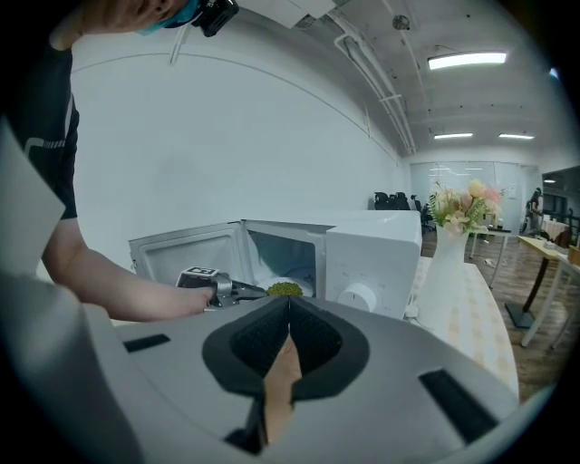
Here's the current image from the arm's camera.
Behind the food at 285,290, at a greater camera distance, sits the spot at 263,182, by 48.5 cm.
The 3D distance between the spot at 362,169 and the control panel at 368,267 comes to 206.5 cm.
Measured from the camera, the control panel at 368,267 is 12.0 cm away.
The spot at 290,224 sits 24.9 cm from the camera.
Of the two, the spot at 344,177 and the spot at 362,169, the one nearest the camera is the spot at 344,177.
